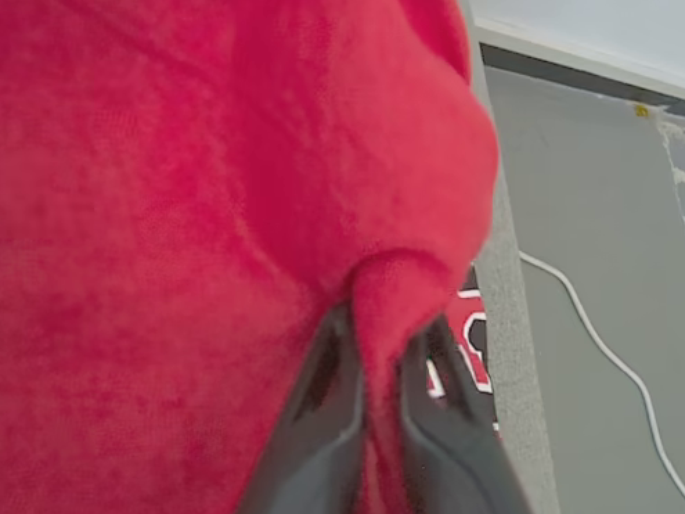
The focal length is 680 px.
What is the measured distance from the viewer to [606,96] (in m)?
0.908

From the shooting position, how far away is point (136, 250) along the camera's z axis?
13.8cm

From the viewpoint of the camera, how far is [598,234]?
818 mm

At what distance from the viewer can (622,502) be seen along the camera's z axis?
2.271 feet
